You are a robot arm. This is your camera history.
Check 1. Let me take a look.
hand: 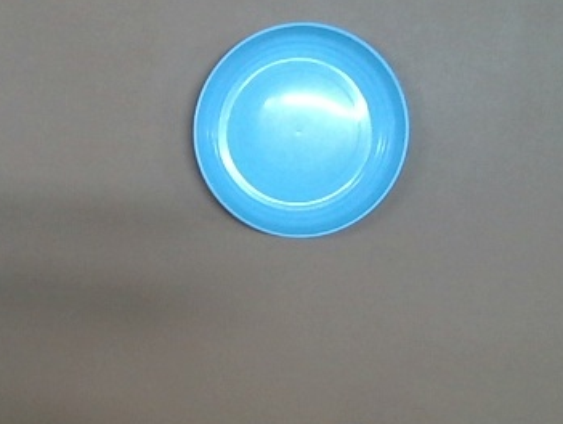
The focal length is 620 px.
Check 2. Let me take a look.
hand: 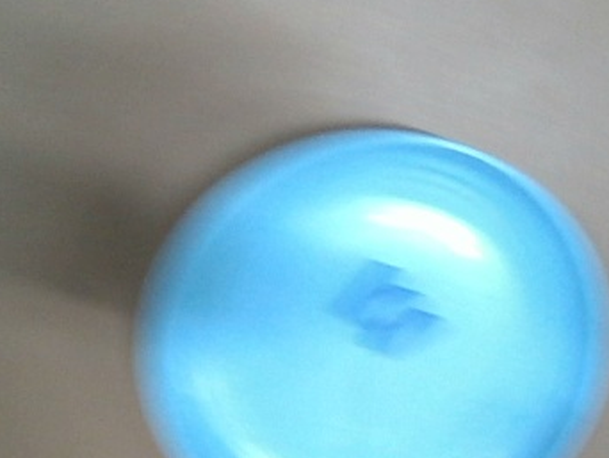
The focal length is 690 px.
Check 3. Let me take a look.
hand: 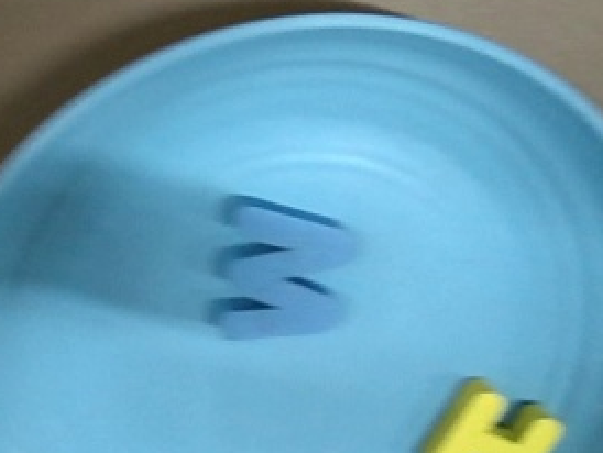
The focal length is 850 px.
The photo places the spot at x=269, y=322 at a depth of 231 millimetres.
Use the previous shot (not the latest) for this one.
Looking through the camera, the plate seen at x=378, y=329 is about 305 millimetres away.
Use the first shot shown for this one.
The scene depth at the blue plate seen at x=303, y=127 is 599 millimetres.
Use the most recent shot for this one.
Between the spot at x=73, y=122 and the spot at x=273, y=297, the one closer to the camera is the spot at x=73, y=122.
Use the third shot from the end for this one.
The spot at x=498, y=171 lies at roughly 621 millimetres from the camera.
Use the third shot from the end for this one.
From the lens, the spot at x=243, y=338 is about 626 millimetres away.
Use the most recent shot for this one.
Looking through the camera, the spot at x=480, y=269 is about 243 millimetres away.
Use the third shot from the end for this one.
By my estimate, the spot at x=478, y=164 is 619 millimetres from the camera.
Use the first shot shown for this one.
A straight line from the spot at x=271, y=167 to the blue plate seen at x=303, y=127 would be 48 millimetres long.
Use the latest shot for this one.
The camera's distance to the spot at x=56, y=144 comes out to 187 millimetres.
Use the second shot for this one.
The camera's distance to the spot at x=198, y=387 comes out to 303 millimetres.
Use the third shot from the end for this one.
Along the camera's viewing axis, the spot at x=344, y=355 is 635 millimetres out.
